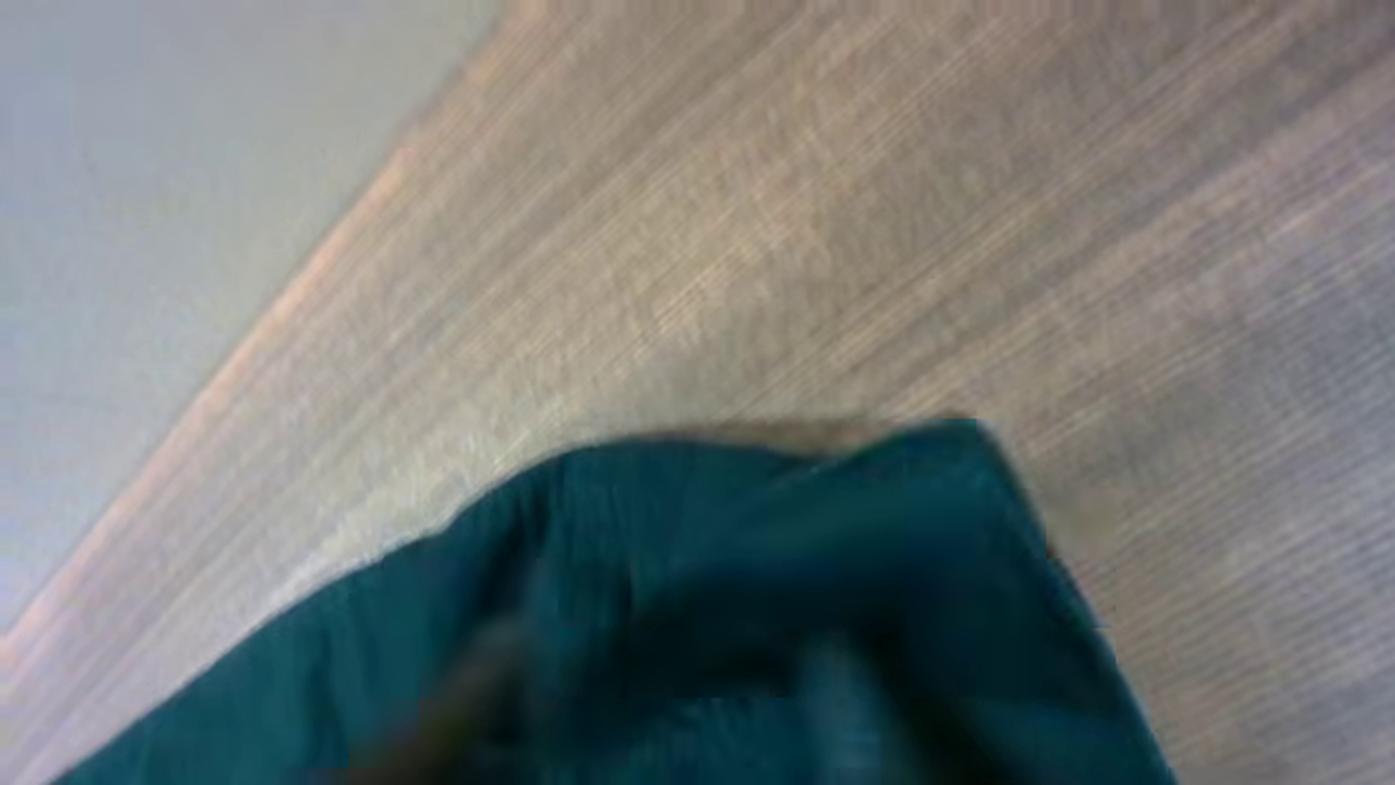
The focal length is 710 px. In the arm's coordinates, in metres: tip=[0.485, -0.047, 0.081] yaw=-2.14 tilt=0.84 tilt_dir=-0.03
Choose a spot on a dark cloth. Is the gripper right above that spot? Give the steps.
Dark cloth: pixel (807, 618)
Spot straight below the gripper: (877, 622)
Offset right in the image ≈ -0.016 m
Offset up in the image ≈ 0.001 m
Image right, in the arm's axes = (cos(yaw), sin(yaw)) = (cos(-2.14), sin(-2.14)) = (-0.539, -0.842)
Image up, in the arm's axes = (-sin(yaw), cos(yaw)) = (0.842, -0.539)
Move = offset right × image right + offset up × image up = -0.016 × (-0.539, -0.842) + 0.001 × (0.842, -0.539) = (0.009, 0.013) m
Goal = tip + move = (0.485, -0.047) + (0.009, 0.013) = (0.494, -0.034) m
Distance to move = √(0.009² + 0.013²) = 0.016 m
Lined up (within 0.02 m)? 0.016 < 0.02, so yes
